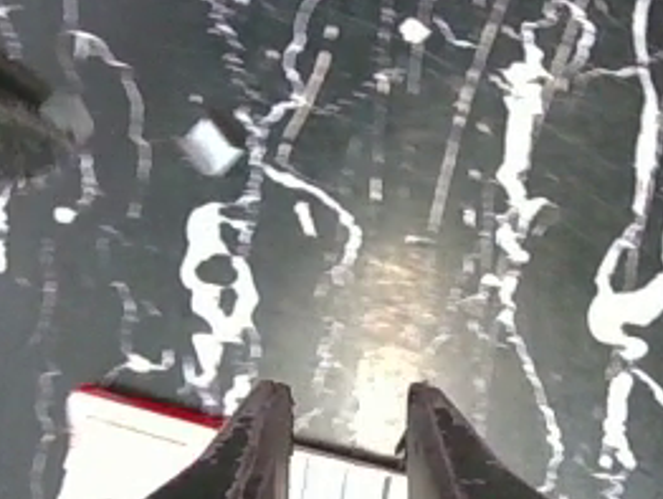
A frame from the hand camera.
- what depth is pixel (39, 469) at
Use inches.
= 13.8
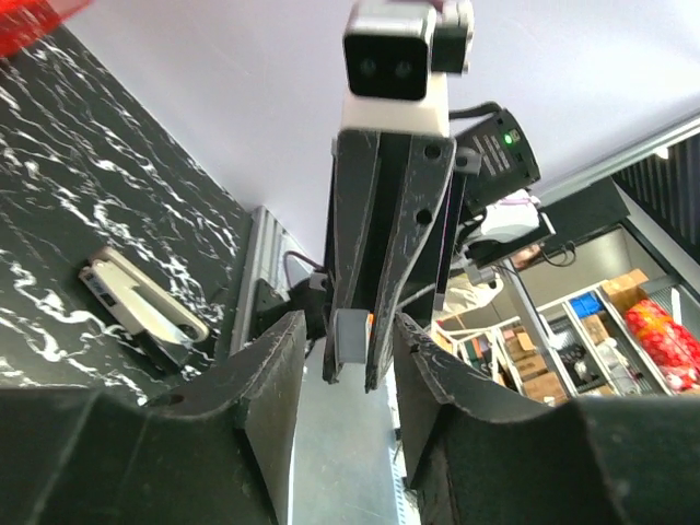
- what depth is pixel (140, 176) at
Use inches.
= 23.1
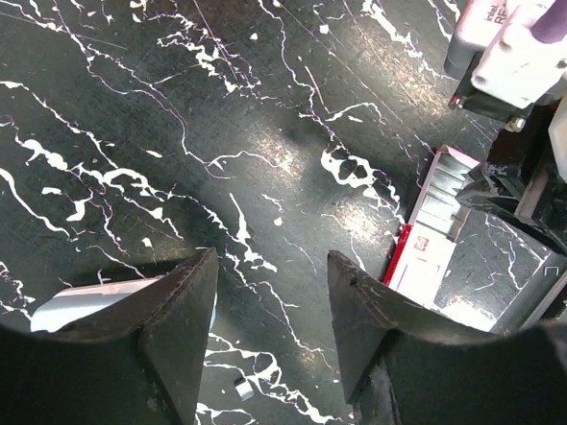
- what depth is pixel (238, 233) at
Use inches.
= 10.3
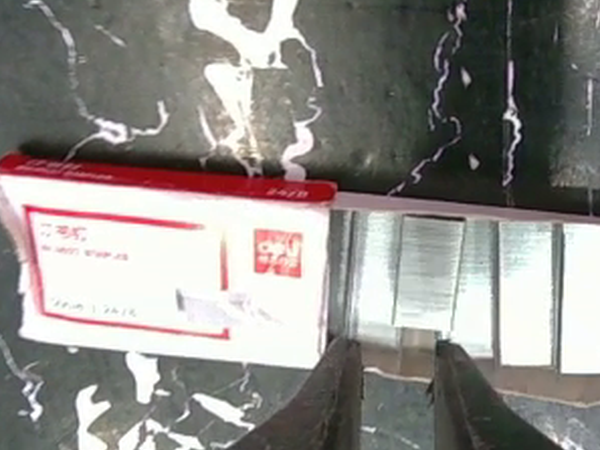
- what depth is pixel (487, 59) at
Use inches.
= 5.8
